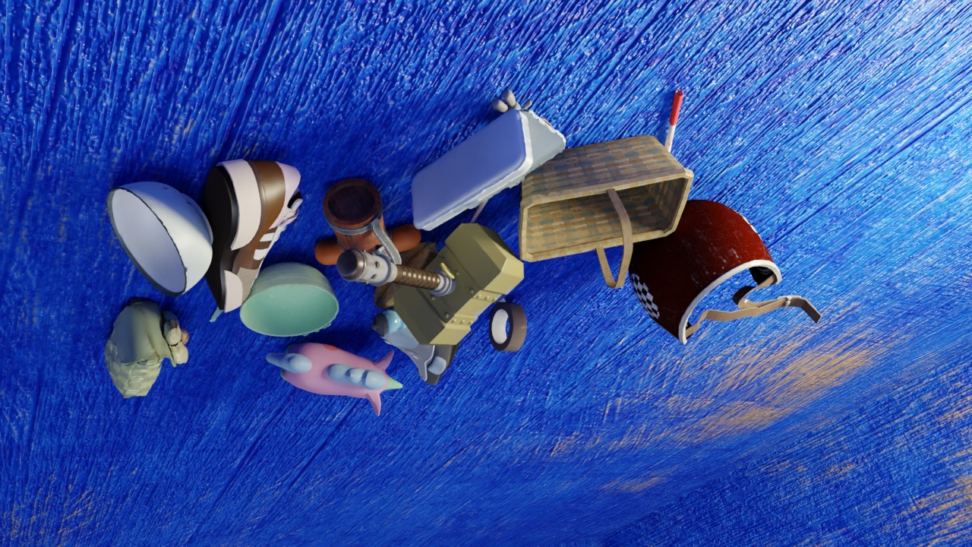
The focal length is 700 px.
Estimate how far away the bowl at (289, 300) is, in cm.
110.3
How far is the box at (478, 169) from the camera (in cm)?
92.5
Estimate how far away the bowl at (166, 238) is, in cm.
89.9
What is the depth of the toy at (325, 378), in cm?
127.9
